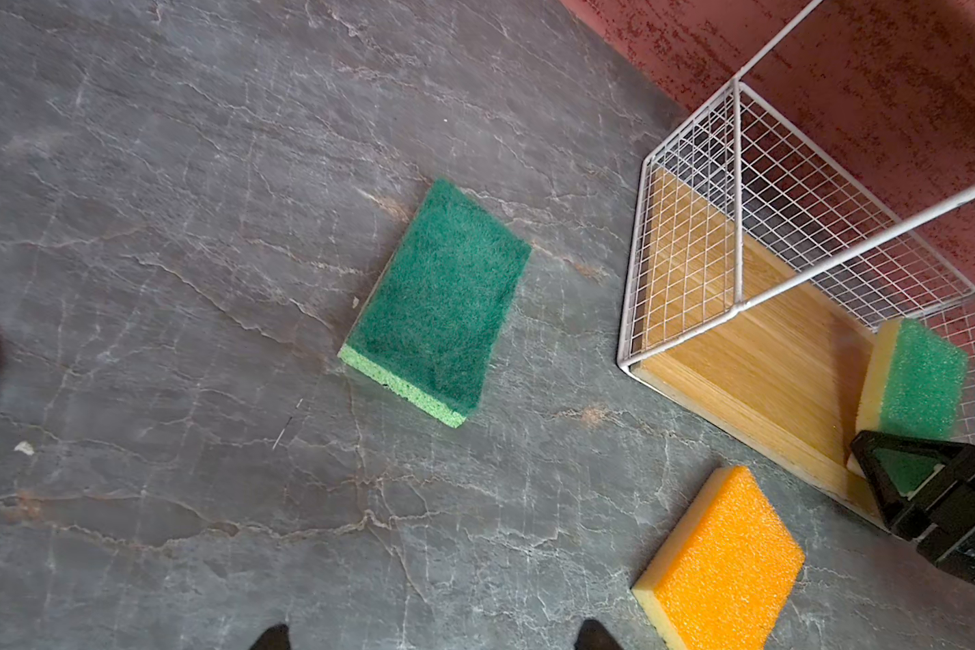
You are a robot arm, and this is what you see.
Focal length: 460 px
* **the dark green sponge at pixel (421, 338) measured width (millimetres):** 67
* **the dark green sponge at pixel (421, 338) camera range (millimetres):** 226
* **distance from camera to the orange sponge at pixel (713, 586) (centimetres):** 25.6
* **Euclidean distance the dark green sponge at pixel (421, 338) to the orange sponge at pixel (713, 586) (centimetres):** 20.6
